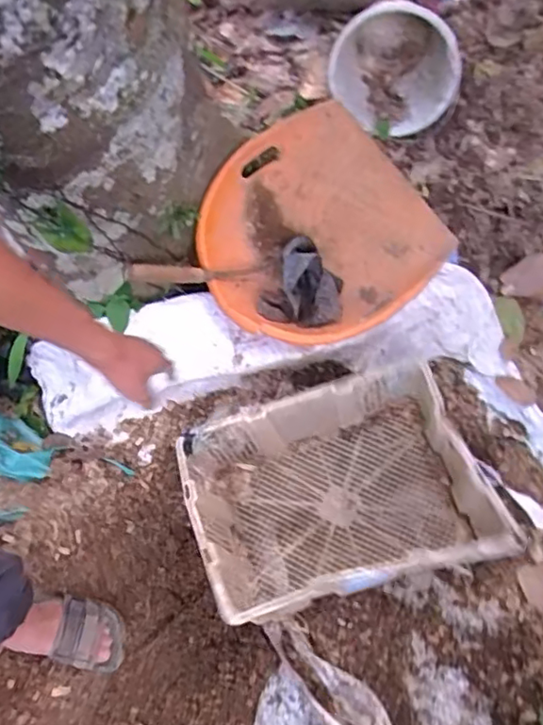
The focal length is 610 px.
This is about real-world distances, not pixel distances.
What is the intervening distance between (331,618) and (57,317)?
2.511 ft

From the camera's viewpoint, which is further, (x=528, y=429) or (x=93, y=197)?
(x=528, y=429)

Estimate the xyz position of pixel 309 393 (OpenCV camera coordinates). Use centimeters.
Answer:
(6.9, 5.6, 110.0)

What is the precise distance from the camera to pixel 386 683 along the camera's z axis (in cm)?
106.1

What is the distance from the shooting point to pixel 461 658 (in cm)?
106.4

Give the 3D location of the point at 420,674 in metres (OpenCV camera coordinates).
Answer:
(0.262, 0.547, 1.067)

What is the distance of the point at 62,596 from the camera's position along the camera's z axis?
1.194 m

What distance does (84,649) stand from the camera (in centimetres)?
110.0

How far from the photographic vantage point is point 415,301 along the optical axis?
3.812 feet

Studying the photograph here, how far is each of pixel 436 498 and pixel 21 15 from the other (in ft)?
3.218

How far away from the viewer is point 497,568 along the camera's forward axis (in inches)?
43.02

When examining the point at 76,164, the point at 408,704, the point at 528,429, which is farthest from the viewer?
the point at 528,429

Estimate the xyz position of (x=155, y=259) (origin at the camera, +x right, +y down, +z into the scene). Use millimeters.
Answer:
(-215, -190, 1131)

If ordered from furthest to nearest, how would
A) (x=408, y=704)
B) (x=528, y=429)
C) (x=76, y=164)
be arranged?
(x=528, y=429), (x=408, y=704), (x=76, y=164)

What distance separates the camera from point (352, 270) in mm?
1190

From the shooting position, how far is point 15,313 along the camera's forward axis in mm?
516

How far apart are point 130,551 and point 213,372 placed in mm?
400

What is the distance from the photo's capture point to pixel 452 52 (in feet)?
3.823

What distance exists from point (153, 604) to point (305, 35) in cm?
133.1

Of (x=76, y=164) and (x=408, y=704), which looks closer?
(x=76, y=164)

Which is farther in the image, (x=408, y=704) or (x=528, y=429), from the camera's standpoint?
(x=528, y=429)

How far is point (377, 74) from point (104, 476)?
103.8 cm

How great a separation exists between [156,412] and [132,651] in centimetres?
44.9
